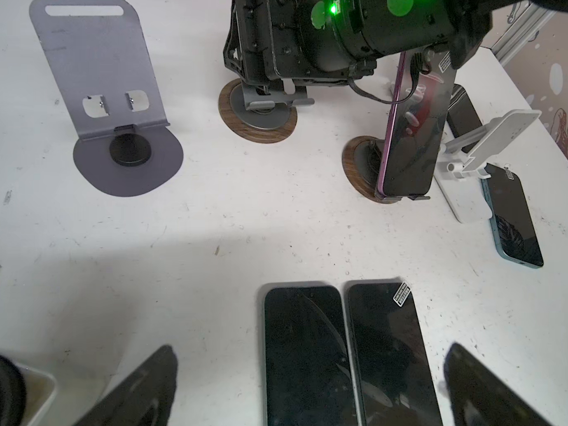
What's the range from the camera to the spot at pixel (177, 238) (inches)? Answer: 9.8 in
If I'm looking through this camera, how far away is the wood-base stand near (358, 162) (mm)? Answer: 329 mm
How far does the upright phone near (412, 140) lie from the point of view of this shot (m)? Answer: 0.275 m
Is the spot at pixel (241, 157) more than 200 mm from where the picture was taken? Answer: yes
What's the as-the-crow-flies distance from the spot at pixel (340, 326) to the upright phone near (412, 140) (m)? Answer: 0.185 m
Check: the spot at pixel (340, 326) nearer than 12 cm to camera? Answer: no
